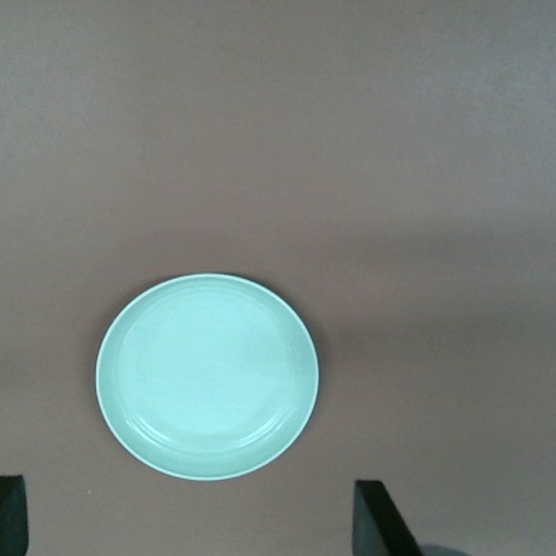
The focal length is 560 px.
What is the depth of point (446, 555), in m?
0.578
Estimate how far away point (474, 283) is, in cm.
50.6
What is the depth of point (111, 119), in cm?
46.2
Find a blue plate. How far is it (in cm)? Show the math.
Position in the image: (207, 362)
Opposite edges: (96, 377), (318, 377)
Apparent size = 318 - 96 = 222 px
Actual size ~ 19.7 cm
Depth = focal length * actual size / apparent size = 560 * 19.7 / 222 = 49.7 cm
